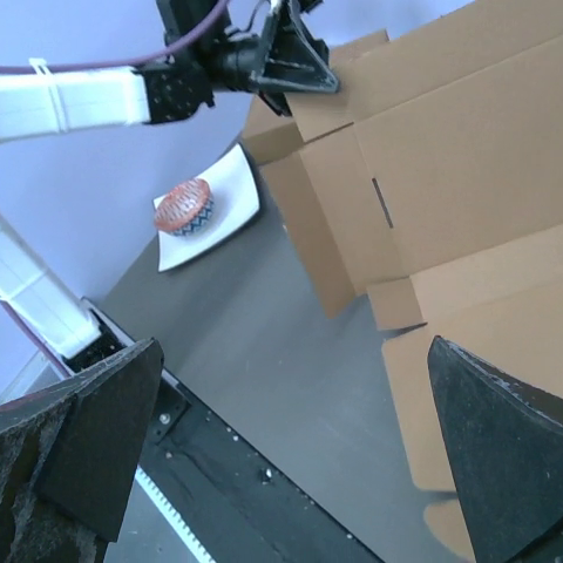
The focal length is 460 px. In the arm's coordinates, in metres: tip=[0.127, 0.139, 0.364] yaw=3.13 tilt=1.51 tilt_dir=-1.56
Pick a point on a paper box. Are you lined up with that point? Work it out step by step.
Paper box: at (482, 184)
Going straight down, the gripper lands at: (473, 521)
Gap right in the picture: about 0.090 m
Gap up in the picture: about 0.314 m
Picture right, in the arm's axes = (cos(yaw), sin(yaw)) = (cos(3.13), sin(3.13)) = (-1.000, 0.012)
Picture up, in the arm's axes = (-sin(yaw), cos(yaw)) = (-0.012, -1.000)
Move = gap right * picture right + gap up * picture up = 0.090 * (-1.000, 0.012) + 0.314 * (-0.012, -1.000) = (-0.094, -0.313) m
Target = tip + move = (0.127, 0.139) + (-0.094, -0.313) = (0.033, -0.174) m
Distance to move = sqrt((-0.094)^2 + (-0.313)^2) = 0.327 m
Lined up (within 0.02 m)? 0.327 >= 0.02, so no
